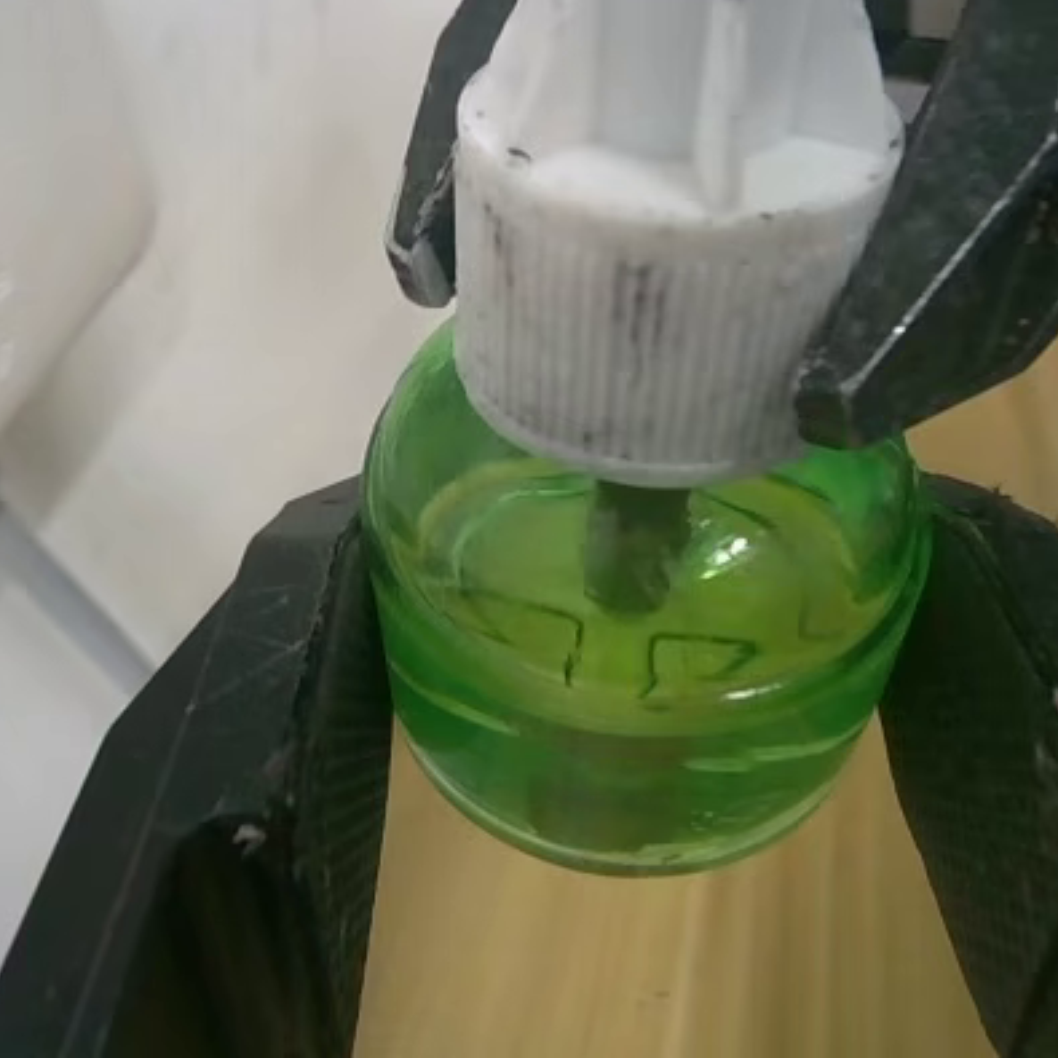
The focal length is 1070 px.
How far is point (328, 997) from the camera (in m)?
0.064
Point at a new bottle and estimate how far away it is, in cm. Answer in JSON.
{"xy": [636, 644], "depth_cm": 6.9}
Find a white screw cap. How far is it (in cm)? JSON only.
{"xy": [662, 279], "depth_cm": 5.5}
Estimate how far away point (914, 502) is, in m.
0.072
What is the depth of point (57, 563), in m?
0.192
